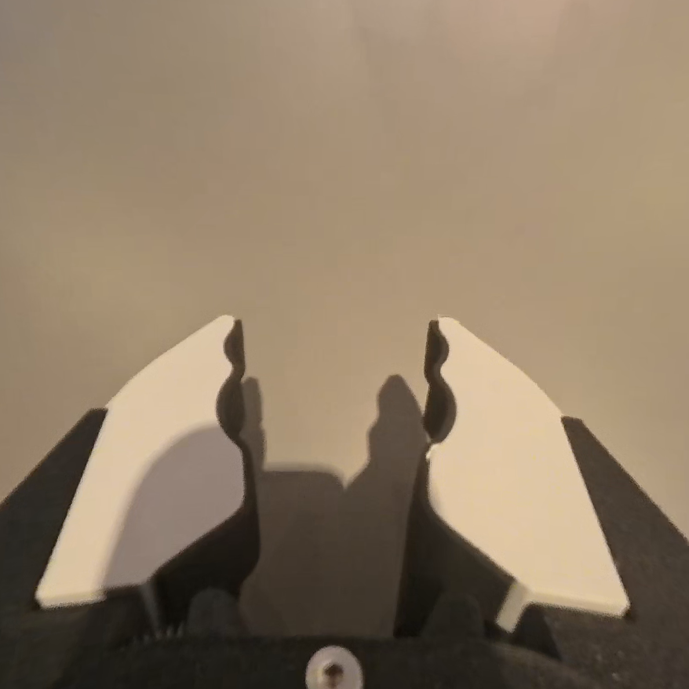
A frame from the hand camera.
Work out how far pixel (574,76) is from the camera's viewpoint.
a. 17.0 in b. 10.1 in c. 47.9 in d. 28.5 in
b
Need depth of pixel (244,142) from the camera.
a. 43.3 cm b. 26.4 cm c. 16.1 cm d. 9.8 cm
b
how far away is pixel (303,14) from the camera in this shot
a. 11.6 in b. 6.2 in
a
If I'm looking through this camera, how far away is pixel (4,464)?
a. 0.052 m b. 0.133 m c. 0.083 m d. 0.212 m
d
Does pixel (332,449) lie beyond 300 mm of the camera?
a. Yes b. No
b
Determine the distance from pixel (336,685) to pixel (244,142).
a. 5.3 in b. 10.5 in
b
